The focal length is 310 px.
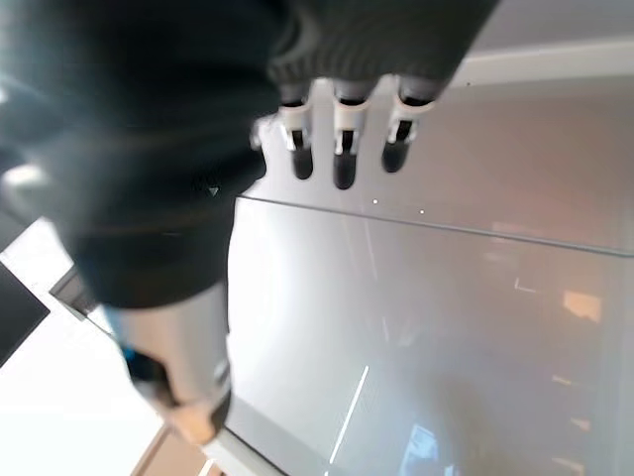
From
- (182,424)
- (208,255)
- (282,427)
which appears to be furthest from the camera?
(282,427)

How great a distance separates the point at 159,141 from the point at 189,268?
23 millimetres

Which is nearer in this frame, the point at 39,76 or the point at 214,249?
the point at 39,76

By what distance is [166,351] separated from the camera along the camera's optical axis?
0.219ft

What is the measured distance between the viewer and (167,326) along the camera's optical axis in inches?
2.51

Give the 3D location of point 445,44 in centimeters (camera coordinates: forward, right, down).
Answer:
(8.1, 3.7, -5.4)

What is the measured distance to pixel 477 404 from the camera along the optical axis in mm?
311

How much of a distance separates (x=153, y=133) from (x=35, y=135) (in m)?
0.015

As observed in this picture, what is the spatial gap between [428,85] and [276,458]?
1.275ft

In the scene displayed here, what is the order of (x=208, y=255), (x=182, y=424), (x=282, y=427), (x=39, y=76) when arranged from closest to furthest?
(x=39, y=76) < (x=208, y=255) < (x=182, y=424) < (x=282, y=427)

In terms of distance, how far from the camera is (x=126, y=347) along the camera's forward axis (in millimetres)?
66

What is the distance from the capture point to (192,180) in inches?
1.98

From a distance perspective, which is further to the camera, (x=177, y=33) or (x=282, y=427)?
(x=282, y=427)

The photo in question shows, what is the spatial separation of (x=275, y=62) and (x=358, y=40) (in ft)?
0.077

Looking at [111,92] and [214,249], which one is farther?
[214,249]

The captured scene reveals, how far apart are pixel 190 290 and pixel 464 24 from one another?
0.090 meters

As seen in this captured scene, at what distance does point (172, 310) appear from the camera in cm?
6.2

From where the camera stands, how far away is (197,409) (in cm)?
8.3

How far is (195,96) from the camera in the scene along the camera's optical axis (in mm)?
44

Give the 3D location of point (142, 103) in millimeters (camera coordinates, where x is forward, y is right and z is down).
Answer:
(42, -21, -20)

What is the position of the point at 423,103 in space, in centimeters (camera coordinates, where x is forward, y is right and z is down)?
(16.6, 6.4, -7.9)

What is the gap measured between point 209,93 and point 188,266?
0.029 metres

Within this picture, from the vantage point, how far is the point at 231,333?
48.1 centimetres
